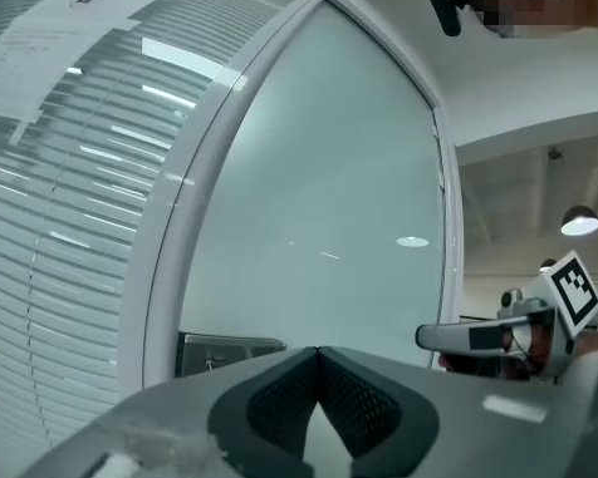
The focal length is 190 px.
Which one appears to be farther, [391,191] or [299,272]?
[391,191]

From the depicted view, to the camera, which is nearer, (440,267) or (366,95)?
(366,95)

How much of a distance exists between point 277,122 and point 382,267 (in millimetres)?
422

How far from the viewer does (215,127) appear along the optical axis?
0.768ft

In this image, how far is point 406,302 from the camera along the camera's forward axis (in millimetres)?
523

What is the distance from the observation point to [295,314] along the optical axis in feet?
1.075

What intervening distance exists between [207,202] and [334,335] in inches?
13.64

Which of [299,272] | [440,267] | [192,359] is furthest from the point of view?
[440,267]

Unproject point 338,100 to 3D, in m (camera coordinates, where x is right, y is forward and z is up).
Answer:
(0.101, 0.439, 0.371)

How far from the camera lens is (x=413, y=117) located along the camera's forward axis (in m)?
0.715

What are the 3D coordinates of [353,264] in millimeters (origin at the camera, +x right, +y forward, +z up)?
(123, 413, -56)

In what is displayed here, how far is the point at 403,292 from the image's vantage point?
51.7 cm

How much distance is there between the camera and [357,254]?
0.422 m

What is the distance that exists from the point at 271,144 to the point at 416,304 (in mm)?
642

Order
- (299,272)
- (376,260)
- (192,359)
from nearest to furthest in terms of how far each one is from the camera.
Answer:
1. (192,359)
2. (299,272)
3. (376,260)

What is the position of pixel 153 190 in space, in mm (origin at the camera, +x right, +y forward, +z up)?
(-167, 188, 58)

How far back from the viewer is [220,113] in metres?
0.237

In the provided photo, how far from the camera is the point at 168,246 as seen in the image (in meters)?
0.196

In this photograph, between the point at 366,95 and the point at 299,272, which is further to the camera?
the point at 366,95

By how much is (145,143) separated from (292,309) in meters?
0.333

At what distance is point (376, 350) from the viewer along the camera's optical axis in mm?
433

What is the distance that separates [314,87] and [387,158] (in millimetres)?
298

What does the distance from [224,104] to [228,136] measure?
50 millimetres
